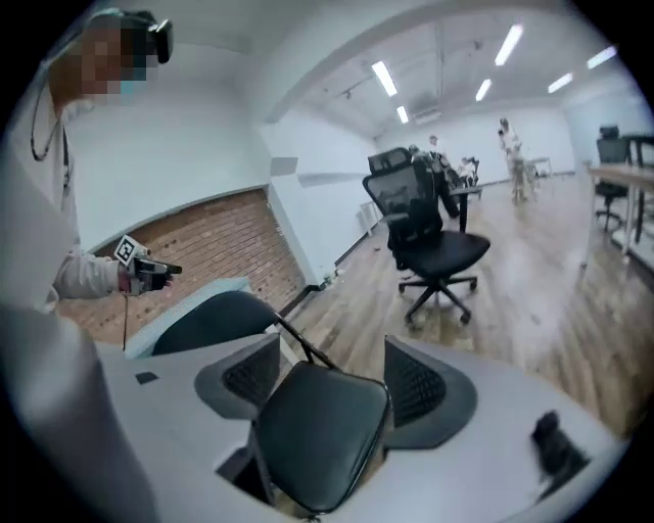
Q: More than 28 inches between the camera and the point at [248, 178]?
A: Yes
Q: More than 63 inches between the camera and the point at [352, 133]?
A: Yes
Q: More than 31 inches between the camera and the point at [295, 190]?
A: Yes
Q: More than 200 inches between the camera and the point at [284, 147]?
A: No
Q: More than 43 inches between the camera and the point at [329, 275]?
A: Yes
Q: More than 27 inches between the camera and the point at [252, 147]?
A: Yes
